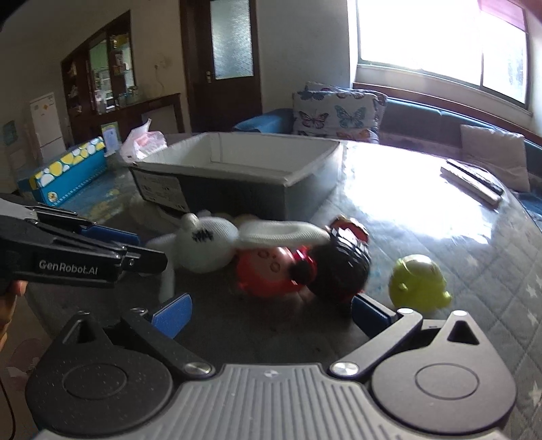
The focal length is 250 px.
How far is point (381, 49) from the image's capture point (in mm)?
1894

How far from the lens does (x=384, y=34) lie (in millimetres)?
1784

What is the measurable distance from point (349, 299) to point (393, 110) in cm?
184.5

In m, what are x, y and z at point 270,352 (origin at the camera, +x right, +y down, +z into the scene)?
(0.000, 0.088, 0.173)

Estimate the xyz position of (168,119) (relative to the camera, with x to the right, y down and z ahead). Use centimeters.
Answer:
(-113.3, -127.6, 244.4)

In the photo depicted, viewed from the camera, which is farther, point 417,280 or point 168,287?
point 168,287

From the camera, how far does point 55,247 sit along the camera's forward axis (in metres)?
0.085

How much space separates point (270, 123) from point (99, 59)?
143.39 inches

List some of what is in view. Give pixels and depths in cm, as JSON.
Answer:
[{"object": "rabbit", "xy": [209, 247], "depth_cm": 19.4}, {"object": "red toy", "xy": [268, 270], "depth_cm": 18.7}, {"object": "blue box", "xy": [64, 169], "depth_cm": 41.7}]

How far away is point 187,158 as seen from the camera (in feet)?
1.483

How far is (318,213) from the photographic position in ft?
1.070

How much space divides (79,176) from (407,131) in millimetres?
1931

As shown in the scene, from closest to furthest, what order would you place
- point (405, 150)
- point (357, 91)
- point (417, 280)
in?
1. point (417, 280)
2. point (405, 150)
3. point (357, 91)

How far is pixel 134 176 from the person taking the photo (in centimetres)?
35.5

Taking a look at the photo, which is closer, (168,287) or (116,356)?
(116,356)

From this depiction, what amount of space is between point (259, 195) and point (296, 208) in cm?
4.5

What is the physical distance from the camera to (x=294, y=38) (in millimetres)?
1588

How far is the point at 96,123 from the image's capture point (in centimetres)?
207.1
